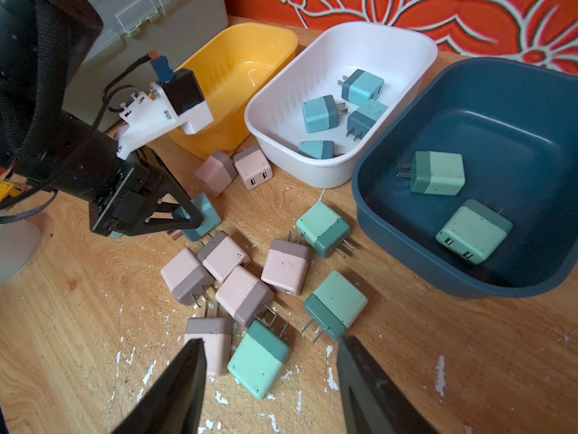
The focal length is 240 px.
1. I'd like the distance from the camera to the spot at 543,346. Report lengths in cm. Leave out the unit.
21.9
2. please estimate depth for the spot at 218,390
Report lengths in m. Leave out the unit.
0.229
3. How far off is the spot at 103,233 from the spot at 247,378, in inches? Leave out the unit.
6.7
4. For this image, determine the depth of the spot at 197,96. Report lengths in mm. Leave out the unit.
225
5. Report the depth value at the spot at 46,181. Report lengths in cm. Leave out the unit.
16.8
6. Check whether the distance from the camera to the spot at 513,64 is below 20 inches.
Yes
